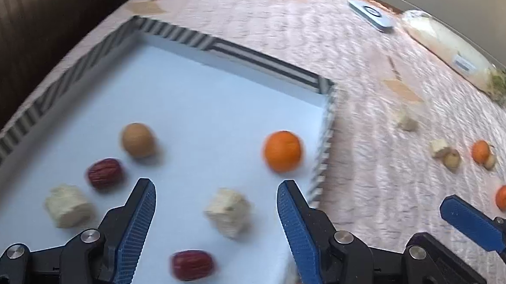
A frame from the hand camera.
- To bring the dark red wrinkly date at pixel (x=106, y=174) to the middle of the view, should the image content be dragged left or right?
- Right.
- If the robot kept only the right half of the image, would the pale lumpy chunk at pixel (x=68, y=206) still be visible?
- No.
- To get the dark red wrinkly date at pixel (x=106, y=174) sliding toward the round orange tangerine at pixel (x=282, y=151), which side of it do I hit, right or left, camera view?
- Left.
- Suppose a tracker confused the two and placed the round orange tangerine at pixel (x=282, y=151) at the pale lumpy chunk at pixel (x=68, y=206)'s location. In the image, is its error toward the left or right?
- Left.
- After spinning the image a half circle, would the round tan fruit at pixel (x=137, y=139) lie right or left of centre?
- Right.
